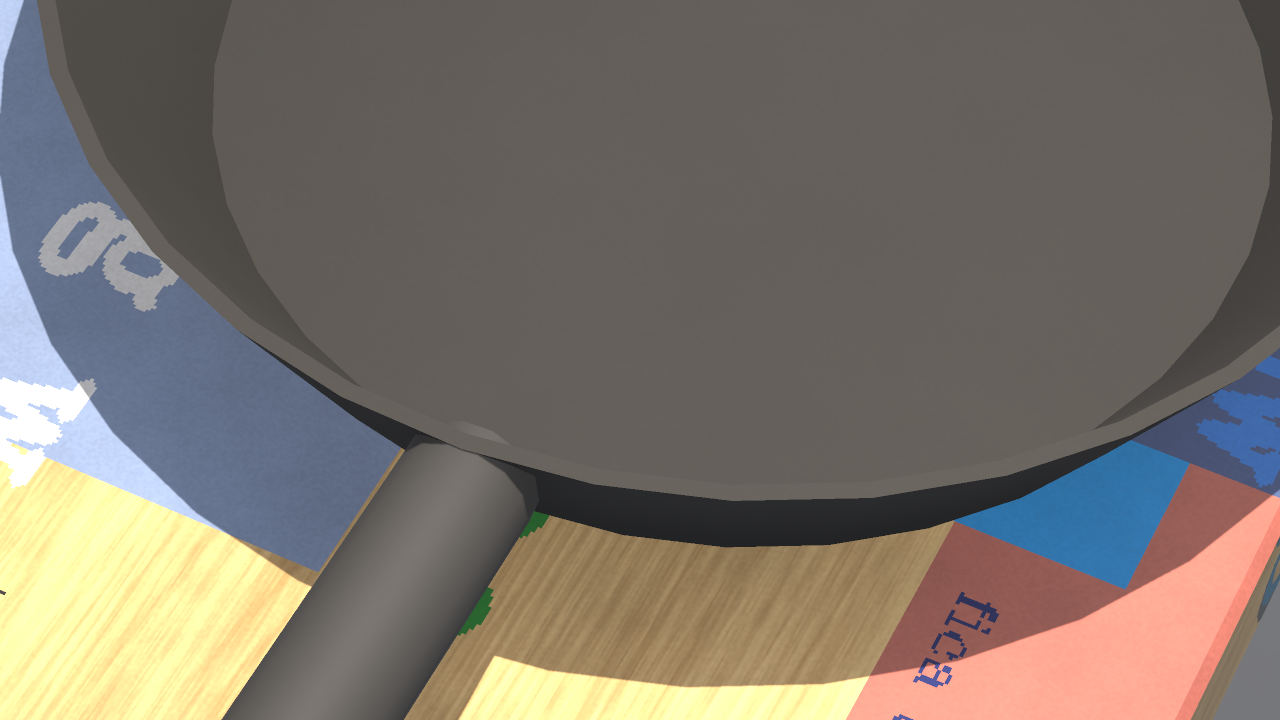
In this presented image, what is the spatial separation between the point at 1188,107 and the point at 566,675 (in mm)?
161

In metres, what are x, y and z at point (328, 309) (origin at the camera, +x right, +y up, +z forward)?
(-0.052, 0.008, 0.679)

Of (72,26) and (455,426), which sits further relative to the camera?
(72,26)

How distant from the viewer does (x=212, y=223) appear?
67.7 cm

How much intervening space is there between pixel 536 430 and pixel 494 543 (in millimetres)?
61

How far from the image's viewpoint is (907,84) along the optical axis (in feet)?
2.34

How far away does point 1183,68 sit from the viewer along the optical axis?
71.8 centimetres

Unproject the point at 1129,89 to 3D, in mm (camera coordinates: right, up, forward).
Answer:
(86, 48, 715)

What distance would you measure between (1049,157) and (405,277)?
4.51 inches

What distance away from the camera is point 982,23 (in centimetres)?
72.4

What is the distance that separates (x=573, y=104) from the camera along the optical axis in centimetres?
70.9

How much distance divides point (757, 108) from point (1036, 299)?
0.06 meters

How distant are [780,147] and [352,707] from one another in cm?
17.1

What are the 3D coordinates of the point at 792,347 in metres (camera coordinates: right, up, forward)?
(0.025, 0.002, 0.677)

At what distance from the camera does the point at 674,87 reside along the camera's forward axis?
71.2cm

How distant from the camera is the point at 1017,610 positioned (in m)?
0.65

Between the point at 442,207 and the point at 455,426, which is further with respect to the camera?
the point at 442,207

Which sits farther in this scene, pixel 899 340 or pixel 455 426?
pixel 899 340

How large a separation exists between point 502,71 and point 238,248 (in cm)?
6.3

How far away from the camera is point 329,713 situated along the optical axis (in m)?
0.57

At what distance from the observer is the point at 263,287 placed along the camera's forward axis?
67.7 centimetres
